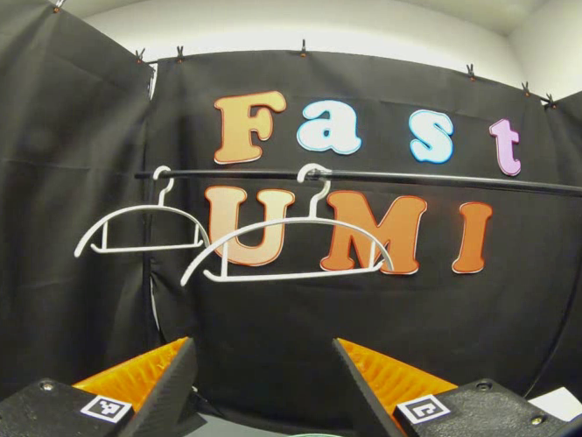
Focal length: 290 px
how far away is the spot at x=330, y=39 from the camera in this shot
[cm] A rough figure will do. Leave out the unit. 103
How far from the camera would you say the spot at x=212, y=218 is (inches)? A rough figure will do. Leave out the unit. 39
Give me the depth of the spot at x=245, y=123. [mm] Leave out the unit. 981
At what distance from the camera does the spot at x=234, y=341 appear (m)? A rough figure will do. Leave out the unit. 1.03
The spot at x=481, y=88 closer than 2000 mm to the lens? Yep.
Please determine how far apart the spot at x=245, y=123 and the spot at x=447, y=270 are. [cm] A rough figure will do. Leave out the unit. 97
